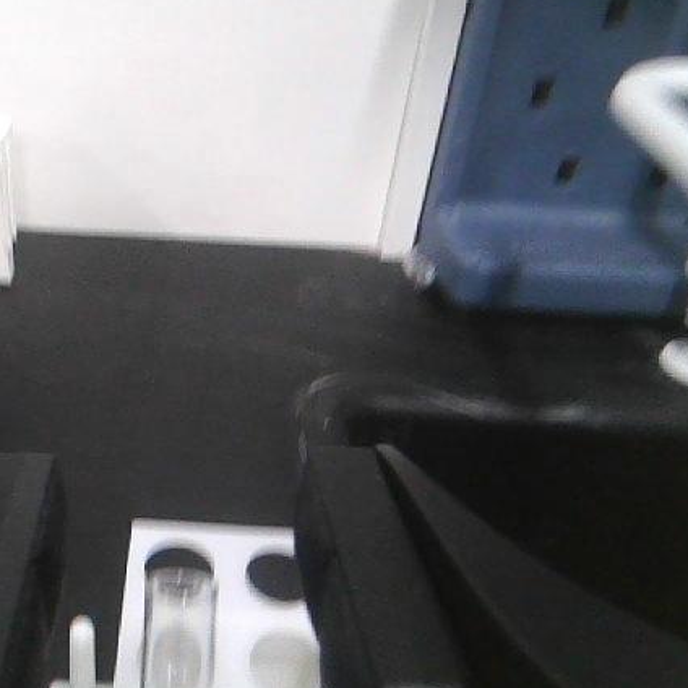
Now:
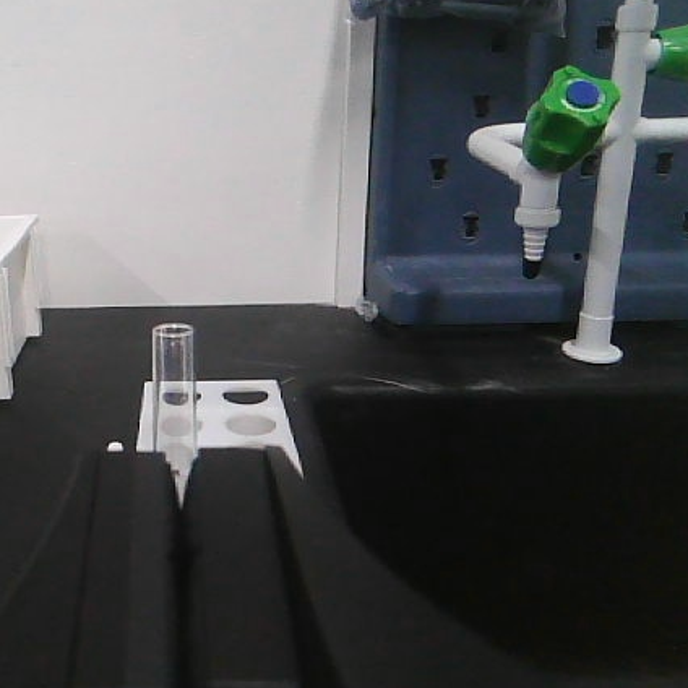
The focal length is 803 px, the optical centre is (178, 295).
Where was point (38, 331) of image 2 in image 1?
[7, 276]
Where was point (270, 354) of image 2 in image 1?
[295, 334]
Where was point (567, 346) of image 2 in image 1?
[669, 350]
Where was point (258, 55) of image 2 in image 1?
out of view
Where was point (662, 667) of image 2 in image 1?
out of view
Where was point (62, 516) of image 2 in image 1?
on the gripper
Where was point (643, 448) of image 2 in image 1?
out of view
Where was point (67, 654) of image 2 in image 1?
on the gripper
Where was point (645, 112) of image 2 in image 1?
out of view
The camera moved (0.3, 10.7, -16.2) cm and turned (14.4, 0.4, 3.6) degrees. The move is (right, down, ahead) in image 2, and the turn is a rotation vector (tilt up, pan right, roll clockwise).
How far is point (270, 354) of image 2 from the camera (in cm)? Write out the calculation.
Match in image 1: (295, 334)
Lens distortion: small
Corrected for the turn = (295, 334) rotated by (-14.4, -0.4, -3.6) degrees = (303, 535)
Parallax in y = 535 - 354 = 181 px
Pixels from centre = 535 - 295 = 240 px
Depth = (focal length · move down - pixels from centre · move ahead) / parallax = (803 · 10.7 - 240 · (-16.2)) / 181 = (8592.1 - (-3888)) / 181 = 12480.1 / 181 = 69.0 cm
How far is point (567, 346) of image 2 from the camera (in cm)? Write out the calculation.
Match in image 1: (669, 350)
Lens distortion: small
Corrected for the turn = (669, 350) rotated by (-14.4, -0.4, -3.6) degrees = (693, 527)
Parallax in y = 527 - 346 = 181 px
Pixels from centre = 527 - 295 = 232 px
Depth = (focal length · move down - pixels from centre · move ahead) / parallax = (803 · 10.7 - 232 · (-16.2)) / 181 = (8592.1 - (-3758.4)) / 181 = 12350.5 / 181 = 68.2 cm
